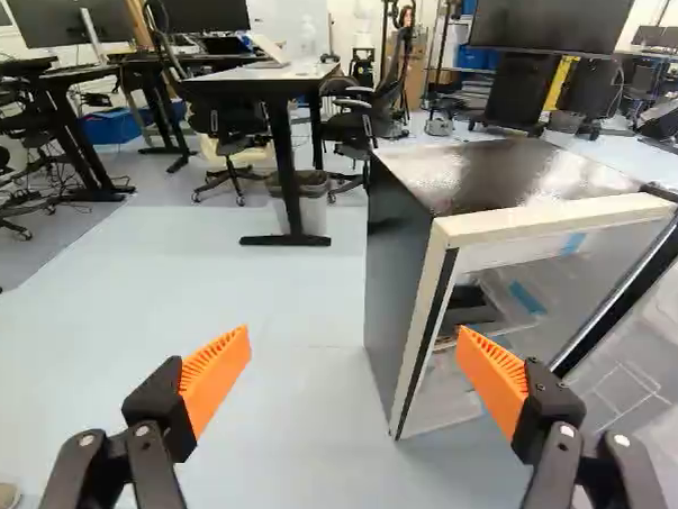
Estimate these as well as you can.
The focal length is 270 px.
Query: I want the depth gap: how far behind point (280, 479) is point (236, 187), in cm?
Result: 147 centimeters
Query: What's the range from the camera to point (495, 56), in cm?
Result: 379 centimeters
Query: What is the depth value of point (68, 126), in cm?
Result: 198 centimeters
